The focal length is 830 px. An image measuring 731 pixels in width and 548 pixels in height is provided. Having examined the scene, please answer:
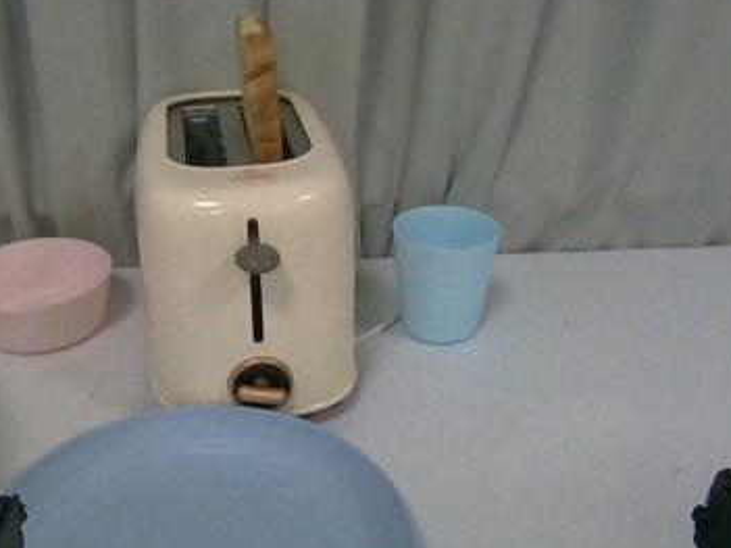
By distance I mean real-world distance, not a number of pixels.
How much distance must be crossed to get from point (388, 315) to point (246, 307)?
20.6 cm

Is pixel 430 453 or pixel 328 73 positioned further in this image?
pixel 328 73

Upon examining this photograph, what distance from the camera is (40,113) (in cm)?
62.7

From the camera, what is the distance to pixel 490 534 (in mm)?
460

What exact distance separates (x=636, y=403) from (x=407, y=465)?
172 millimetres

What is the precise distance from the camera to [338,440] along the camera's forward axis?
481 millimetres

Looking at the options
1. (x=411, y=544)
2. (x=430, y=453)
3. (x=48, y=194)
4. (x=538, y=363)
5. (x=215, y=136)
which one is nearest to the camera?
(x=411, y=544)

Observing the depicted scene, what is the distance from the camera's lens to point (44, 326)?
582mm

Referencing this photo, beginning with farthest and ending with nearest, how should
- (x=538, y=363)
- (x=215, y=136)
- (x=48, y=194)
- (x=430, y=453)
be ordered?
1. (x=48, y=194)
2. (x=538, y=363)
3. (x=215, y=136)
4. (x=430, y=453)

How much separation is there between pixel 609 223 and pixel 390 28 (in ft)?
0.90

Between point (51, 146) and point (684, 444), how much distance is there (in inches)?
19.65

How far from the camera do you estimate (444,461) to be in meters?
0.51

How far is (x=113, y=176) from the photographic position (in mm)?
654

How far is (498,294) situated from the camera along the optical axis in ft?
2.31

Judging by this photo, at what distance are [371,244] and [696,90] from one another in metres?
0.28

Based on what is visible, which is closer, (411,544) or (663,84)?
(411,544)

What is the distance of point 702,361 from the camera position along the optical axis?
2.061 ft

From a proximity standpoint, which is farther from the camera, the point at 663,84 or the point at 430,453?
the point at 663,84

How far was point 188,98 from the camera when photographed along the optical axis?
61.7 centimetres

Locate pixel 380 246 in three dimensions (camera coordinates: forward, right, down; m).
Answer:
(0.736, 0.011, -0.023)

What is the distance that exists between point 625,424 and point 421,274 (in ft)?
0.55

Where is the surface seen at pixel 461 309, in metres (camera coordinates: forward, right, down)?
(0.616, 0.068, 0.026)

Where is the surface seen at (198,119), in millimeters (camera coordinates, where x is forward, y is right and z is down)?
(586, -119, -110)
